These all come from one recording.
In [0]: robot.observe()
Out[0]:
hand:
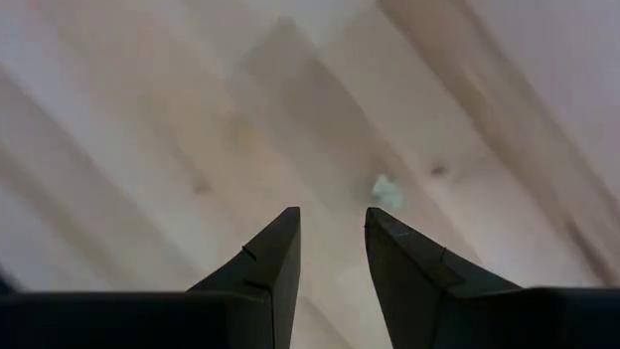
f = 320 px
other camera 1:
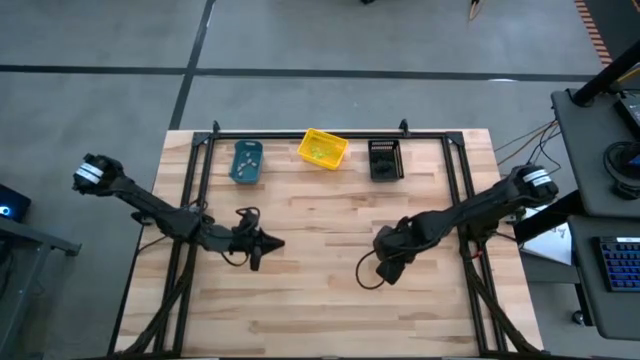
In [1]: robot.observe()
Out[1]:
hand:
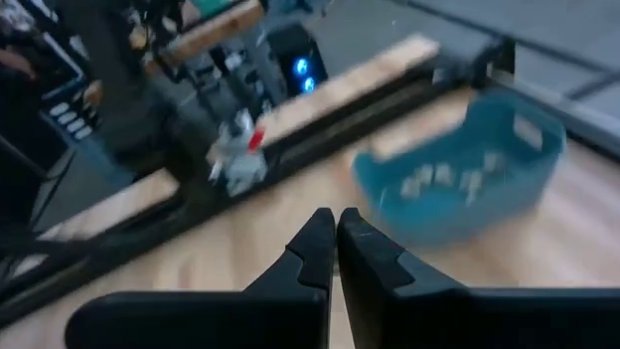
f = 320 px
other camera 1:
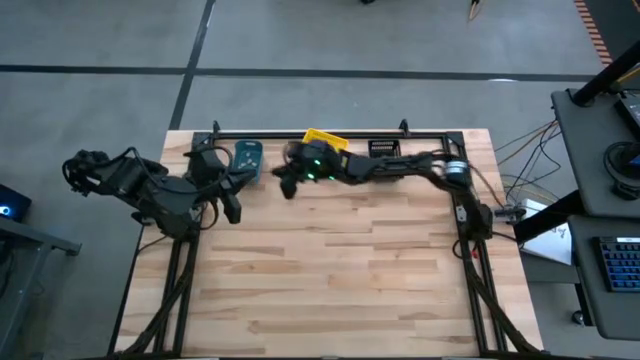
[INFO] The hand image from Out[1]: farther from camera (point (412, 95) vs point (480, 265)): Point (412, 95)
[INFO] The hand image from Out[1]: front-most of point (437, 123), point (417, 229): Point (417, 229)
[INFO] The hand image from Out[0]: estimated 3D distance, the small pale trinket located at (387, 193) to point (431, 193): 2 cm
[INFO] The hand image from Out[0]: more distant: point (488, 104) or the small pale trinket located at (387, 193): The small pale trinket located at (387, 193)
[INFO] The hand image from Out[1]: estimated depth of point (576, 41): 171 cm
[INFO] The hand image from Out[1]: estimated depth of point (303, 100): 55 cm
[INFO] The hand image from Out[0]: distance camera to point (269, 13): 14 cm
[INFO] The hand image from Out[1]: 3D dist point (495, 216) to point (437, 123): 17 cm
